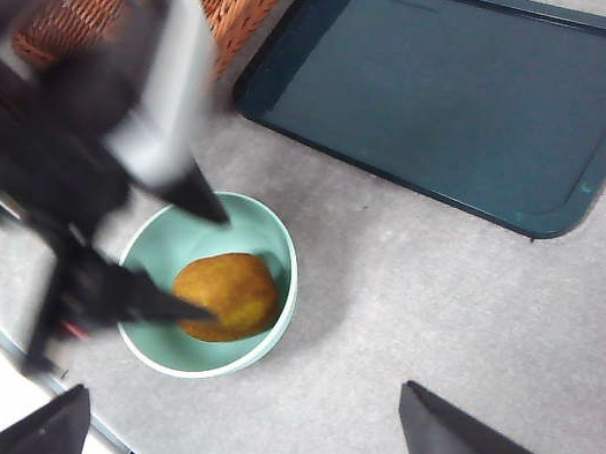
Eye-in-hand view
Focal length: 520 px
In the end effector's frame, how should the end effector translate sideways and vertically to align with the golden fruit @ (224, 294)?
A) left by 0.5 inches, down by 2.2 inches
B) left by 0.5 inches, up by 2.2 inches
A
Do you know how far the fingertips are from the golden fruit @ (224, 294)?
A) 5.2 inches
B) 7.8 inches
B
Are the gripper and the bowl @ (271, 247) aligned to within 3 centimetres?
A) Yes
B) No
B
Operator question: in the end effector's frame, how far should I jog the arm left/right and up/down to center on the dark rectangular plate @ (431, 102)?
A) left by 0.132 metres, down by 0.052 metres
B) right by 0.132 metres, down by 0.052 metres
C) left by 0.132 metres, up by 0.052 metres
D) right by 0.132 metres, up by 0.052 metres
D
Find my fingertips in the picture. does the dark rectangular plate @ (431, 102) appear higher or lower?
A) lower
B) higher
B
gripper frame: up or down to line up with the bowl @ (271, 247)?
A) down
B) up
A
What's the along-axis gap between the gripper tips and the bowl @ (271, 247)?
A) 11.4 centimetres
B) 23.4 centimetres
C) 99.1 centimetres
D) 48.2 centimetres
B
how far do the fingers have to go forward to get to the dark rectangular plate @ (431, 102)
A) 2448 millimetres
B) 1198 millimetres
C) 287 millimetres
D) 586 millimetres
C
